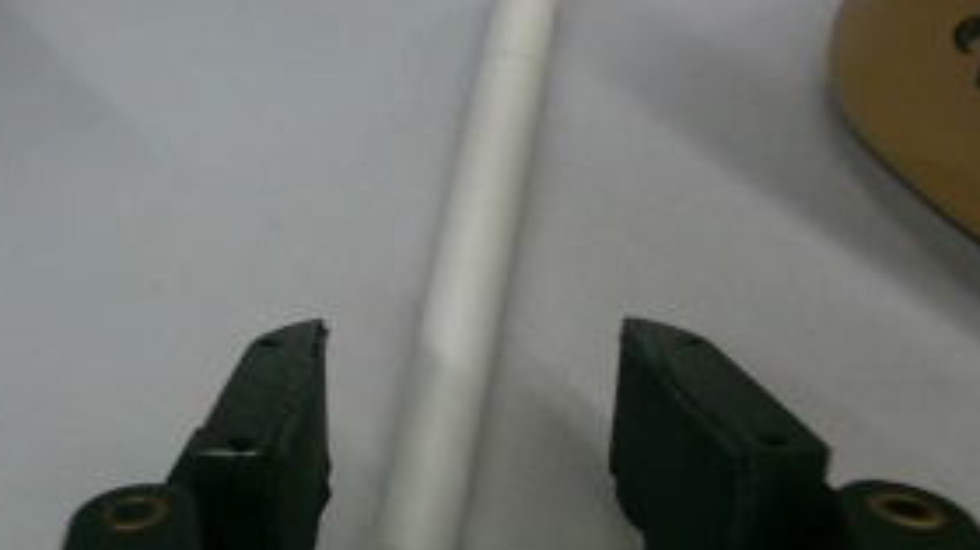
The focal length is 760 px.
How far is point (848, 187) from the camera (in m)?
0.136
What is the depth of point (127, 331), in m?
0.136
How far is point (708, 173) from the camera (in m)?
0.139
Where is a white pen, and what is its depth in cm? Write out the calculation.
Position in the image: (463, 313)
Edge pixels: (418, 345), (490, 360)
Apparent span = √((490 − 418)² + (360 − 345)²) = 74 px
True span ≈ 1.2 cm
Depth = focal length × true span ÷ apparent span = 760 × 1.2 ÷ 74 = 12.3 cm
